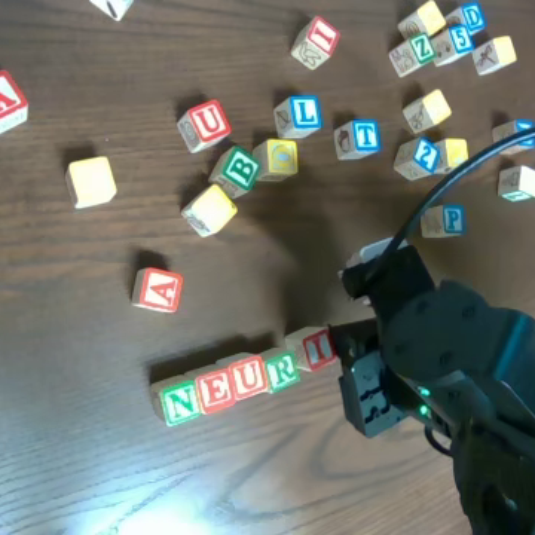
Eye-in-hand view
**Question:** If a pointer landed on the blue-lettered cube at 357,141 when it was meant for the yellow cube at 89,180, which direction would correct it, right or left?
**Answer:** Left.

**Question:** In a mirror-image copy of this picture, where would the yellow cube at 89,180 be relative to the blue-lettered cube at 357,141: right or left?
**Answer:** Right.

